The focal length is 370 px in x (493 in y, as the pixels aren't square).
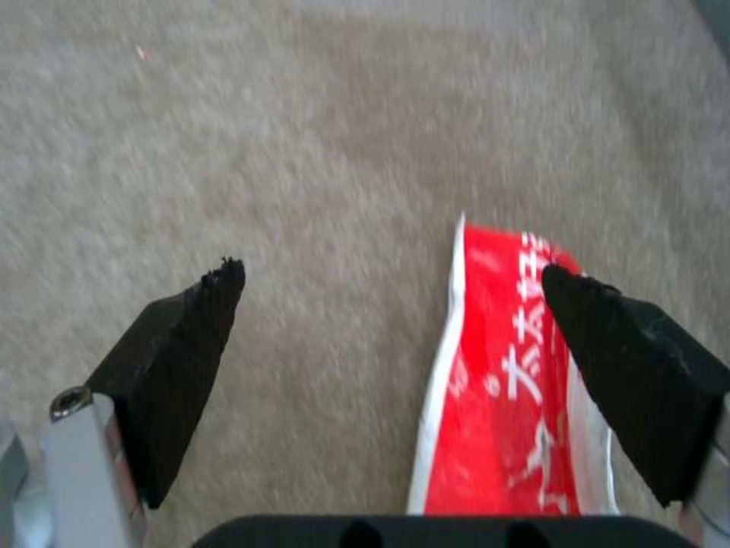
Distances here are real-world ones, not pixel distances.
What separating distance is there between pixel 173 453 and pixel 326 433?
0.12 metres

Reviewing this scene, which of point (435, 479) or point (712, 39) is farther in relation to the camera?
point (712, 39)

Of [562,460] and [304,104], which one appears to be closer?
[562,460]

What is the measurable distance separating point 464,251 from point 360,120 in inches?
4.73

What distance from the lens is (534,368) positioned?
0.638 feet

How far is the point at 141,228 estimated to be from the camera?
9.14 inches

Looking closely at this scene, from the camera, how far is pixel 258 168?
0.26 metres

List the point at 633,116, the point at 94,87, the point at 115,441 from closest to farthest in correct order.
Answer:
the point at 115,441, the point at 94,87, the point at 633,116

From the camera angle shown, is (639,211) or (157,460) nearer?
(157,460)

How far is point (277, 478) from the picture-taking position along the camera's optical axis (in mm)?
181

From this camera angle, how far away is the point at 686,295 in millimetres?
246

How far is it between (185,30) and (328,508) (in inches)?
12.29

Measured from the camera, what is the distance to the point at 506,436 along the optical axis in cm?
18.2

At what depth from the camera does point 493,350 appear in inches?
7.91

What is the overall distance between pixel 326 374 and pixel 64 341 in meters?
0.14

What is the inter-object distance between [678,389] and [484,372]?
12.1 centimetres

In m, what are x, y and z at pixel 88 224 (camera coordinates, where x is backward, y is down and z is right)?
(-0.230, -0.023, -0.174)

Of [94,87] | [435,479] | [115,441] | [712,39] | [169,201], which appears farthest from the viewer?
[712,39]

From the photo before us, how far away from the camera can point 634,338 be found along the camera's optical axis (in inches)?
3.51

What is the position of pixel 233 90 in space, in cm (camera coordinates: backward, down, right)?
(-29.1, -10.8, -10.5)

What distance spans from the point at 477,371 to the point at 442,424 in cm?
3.0

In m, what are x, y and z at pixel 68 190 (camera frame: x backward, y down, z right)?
(-0.240, -0.041, -0.194)

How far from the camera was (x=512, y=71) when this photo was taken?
331 millimetres
